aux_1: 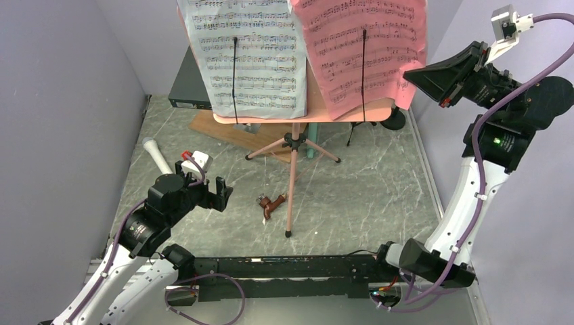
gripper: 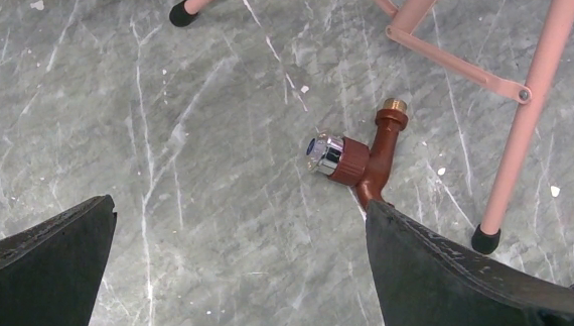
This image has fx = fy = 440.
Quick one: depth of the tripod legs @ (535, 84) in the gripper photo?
26.8 cm.
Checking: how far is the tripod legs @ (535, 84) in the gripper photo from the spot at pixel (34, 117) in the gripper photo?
37.6 cm.
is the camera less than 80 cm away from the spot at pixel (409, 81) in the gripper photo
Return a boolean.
True
